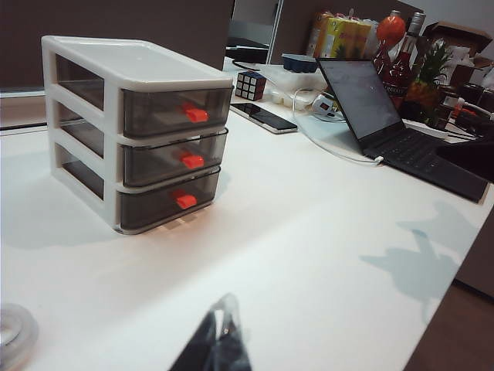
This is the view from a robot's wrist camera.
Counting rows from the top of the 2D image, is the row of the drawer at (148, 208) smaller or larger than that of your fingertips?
The row number is smaller for the drawer at (148, 208).
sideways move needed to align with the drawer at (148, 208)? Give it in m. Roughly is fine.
Approximately 0.10 m left.
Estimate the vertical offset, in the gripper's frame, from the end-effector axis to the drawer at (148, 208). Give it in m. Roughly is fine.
Move the gripper 0.12 m down.
